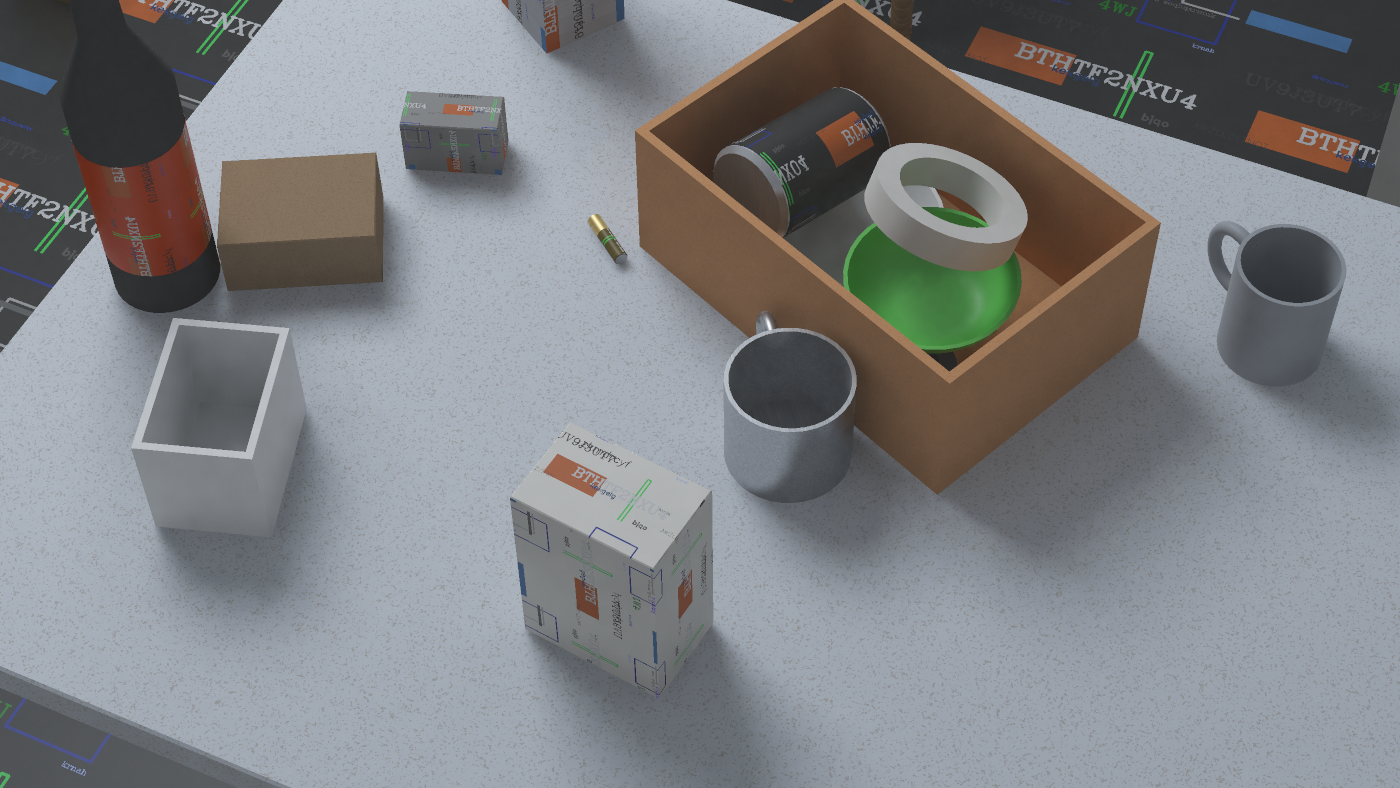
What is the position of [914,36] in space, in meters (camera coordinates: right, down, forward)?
(0.274, -0.457, 3.218)

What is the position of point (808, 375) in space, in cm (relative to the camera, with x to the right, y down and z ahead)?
(7.3, -1.2, 169.9)

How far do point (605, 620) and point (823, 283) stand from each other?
0.880 feet

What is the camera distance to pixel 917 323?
1.715m

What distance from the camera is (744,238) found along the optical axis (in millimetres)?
1687

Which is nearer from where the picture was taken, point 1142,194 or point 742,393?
point 742,393

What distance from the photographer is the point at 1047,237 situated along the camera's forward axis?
176.5cm

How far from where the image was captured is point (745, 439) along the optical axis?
164.0 centimetres

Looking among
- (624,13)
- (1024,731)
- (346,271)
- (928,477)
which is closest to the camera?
(1024,731)

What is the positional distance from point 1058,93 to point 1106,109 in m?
0.064

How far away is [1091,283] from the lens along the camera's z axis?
1.646 meters

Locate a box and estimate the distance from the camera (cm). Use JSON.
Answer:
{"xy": [301, 221], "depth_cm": 176.8}

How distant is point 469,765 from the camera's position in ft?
5.104

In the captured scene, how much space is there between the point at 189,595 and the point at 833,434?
43.1cm

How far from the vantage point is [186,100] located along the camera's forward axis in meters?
3.159

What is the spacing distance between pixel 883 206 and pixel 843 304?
8.1 cm

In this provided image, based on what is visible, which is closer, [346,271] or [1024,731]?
[1024,731]

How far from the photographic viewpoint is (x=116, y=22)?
1602mm
